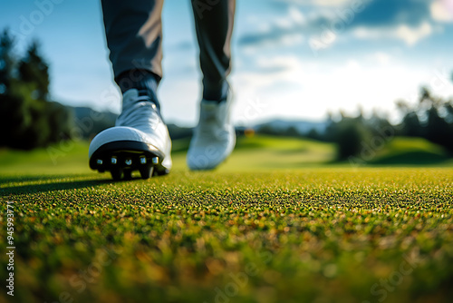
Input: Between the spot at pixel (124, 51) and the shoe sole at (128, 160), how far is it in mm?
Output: 184
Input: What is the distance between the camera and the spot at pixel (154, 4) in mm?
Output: 677
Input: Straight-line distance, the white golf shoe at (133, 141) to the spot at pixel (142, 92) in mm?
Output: 148
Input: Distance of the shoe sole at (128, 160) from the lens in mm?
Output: 576
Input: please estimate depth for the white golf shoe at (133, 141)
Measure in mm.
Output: 553
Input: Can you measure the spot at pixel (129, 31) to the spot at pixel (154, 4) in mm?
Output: 68
